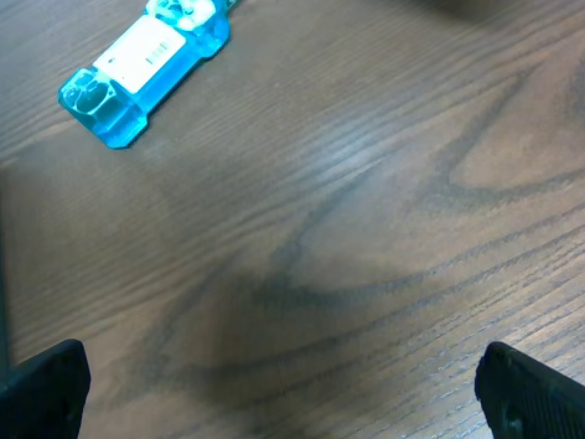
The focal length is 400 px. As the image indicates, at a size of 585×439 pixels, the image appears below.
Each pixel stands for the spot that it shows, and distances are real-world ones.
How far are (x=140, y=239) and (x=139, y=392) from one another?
94 millimetres

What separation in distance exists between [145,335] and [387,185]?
0.169 meters

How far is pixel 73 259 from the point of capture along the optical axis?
267 mm

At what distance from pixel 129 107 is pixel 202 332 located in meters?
0.164

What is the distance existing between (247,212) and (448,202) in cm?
11.9

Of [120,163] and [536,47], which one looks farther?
[120,163]

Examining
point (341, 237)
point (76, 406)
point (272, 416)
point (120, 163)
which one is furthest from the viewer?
point (120, 163)

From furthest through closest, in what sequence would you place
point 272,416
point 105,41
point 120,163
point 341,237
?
point 105,41
point 120,163
point 341,237
point 272,416

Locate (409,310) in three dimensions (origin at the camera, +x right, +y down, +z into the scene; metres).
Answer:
(0.061, 0.047, 0.211)

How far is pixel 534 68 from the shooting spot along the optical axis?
25.2cm

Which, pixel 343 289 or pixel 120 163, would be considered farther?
pixel 120 163

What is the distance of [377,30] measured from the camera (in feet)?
0.954

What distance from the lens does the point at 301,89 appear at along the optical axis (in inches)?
11.17

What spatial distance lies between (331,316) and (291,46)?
202 millimetres

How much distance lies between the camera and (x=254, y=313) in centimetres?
22.7

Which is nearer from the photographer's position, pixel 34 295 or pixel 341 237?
pixel 341 237

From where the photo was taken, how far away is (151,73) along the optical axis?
28.3cm

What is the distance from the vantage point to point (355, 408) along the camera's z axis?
0.650 ft

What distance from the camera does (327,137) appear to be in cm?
26.3

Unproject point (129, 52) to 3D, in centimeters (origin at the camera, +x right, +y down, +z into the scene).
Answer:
(-11.8, -12.1, 28.7)

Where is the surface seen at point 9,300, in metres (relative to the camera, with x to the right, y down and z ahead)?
(-0.192, 0.055, 0.264)

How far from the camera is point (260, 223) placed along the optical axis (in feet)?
0.816

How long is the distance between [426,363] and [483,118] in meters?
0.148
